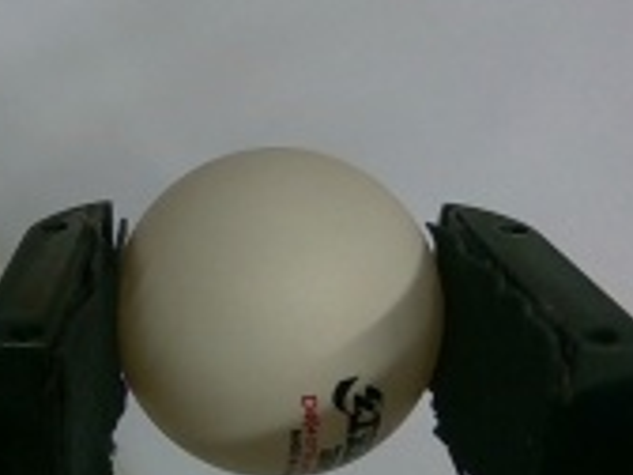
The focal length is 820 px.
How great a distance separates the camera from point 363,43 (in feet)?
0.915

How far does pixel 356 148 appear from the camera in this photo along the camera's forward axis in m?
0.269

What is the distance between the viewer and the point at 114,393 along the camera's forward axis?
0.308ft

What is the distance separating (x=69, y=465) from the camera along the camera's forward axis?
2.94 inches

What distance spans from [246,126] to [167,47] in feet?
0.123

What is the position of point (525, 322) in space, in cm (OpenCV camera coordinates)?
(2.0, 0.8, 8.2)

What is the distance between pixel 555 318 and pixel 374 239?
23 millimetres

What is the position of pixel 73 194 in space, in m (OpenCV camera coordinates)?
(-0.076, -0.014, 0.247)

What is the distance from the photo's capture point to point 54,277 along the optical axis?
8.4 centimetres

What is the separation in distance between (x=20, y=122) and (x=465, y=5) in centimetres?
15.5

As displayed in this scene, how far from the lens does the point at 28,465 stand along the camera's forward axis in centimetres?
7.3

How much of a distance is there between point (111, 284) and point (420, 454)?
17.4cm

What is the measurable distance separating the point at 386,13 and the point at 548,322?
0.721ft

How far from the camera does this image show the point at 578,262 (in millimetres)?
275

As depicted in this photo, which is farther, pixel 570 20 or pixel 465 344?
pixel 570 20

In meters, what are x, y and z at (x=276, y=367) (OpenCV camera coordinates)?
(-0.004, 0.014, 0.086)

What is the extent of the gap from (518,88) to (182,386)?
0.732ft

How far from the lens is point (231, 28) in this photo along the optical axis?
271 mm

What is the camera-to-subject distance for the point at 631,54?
297mm
